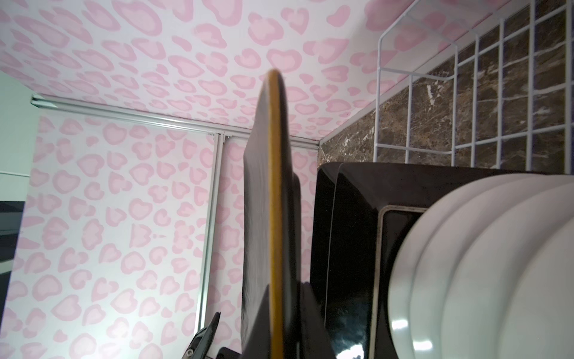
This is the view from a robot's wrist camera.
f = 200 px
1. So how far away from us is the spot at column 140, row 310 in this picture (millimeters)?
about 679 mm
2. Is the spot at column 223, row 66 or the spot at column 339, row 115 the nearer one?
the spot at column 223, row 66
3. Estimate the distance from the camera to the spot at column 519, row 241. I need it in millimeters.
about 112 mm
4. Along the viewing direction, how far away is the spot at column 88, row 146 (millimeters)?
about 675 mm
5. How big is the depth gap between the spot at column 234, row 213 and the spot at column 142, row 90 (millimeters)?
about 201 mm
